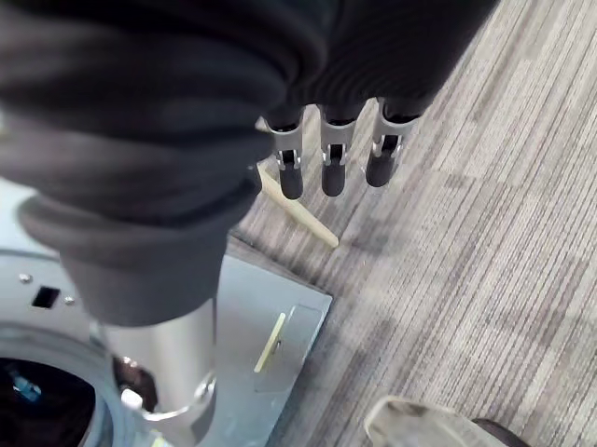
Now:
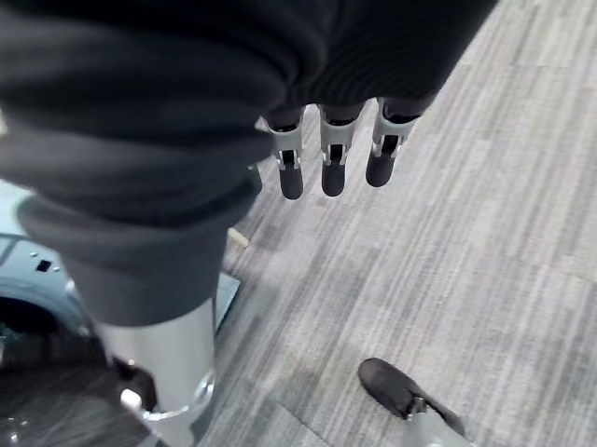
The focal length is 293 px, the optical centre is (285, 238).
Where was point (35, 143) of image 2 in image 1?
on the gripper
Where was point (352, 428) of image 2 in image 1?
out of view
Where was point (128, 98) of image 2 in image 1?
on the gripper
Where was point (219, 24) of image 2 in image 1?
on the gripper
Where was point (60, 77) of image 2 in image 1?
on the gripper
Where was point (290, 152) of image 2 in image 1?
on the gripper
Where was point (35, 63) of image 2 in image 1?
on the gripper
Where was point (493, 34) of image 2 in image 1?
out of view
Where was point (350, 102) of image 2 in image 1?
on the gripper
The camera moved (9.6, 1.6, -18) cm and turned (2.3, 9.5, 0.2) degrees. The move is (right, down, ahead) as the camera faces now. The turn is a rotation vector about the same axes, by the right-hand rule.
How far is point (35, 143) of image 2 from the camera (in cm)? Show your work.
Match in image 1: it moves with the camera, so can't triangulate
Depth ≈ 4.4 cm
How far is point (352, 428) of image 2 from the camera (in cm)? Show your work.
Match in image 1: out of view, so can't triangulate
Depth ≈ 46.5 cm
